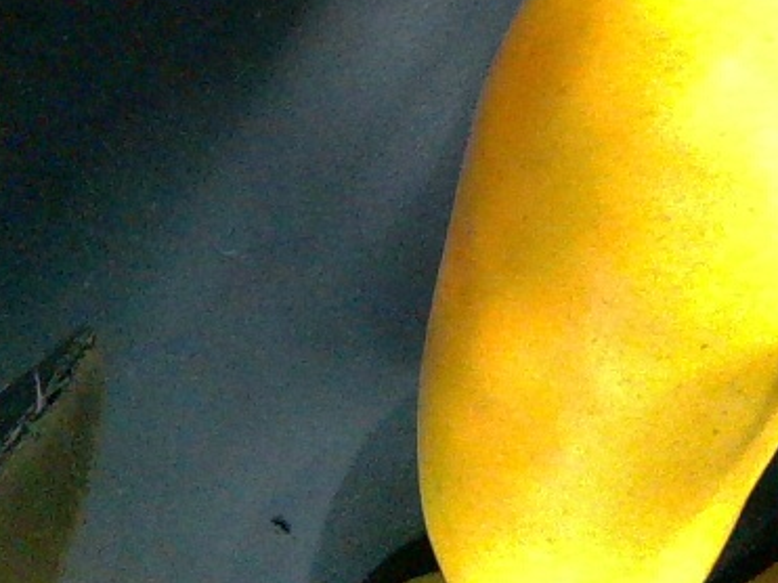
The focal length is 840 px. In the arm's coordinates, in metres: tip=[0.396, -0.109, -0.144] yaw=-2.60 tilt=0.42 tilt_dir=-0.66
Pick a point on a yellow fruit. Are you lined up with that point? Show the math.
Yellow fruit: pixel (655, 235)
Spot straight below the gripper: (450, 337)
Gap right in the picture ~ 0.024 m
Gap up in the picture ~ 0.016 m
Picture right, in the arm's axes = (cos(yaw), sin(yaw)) = (cos(-2.60), sin(-2.60)) = (-0.857, -0.516)
Picture up, in the arm's axes = (-sin(yaw), cos(yaw)) = (0.516, -0.857)
Move = gap right * picture right + gap up * picture up = 0.024 * (-0.857, -0.516) + 0.016 * (0.516, -0.857) = (-0.012, -0.026) m
Target = tip + move = (0.396, -0.109) + (-0.012, -0.026) = (0.384, -0.135) m
Length of the move = sqrt((-0.012)**2 + (-0.026)**2) = 0.029 m
Lined up (within 0.02 m)? 0.029 >= 0.02, so no
